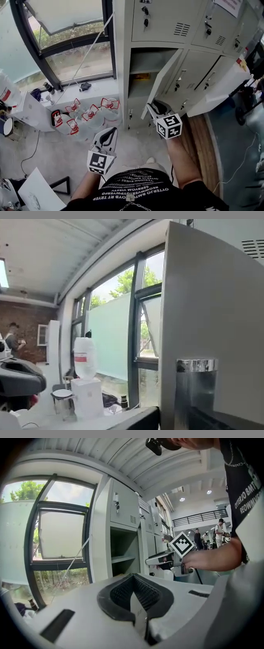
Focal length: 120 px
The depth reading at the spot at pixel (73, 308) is 11.6 feet.
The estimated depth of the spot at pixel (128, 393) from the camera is 4.5 feet.
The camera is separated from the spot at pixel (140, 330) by 4.9 feet.
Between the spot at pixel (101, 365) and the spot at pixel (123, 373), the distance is 2.1 feet.
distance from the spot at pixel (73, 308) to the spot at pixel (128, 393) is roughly 10.0 feet
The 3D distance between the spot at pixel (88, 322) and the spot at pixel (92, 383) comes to 5.4 feet.
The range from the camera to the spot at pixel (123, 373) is 5.3 feet.
